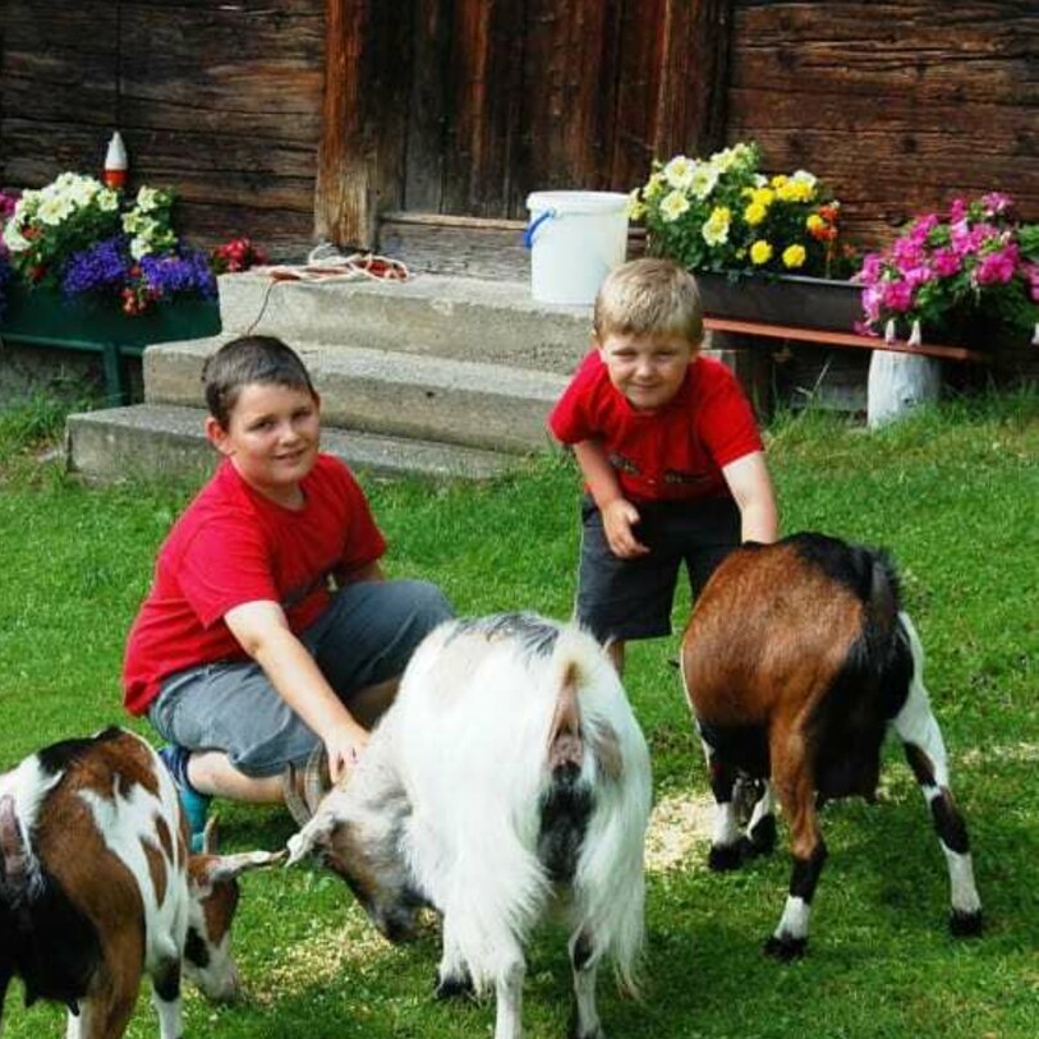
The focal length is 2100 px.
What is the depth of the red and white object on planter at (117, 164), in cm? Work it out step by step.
Edges: (120, 133), (110, 189)
Actual size ~ 31.5 cm
Size in pixels = sqrt((120 - 110)**2 + (189 - 133)**2) = 57 px
Depth = focal length * actual size / size in pixels = 2100 * 31.5 / 57 = 1160.5 cm
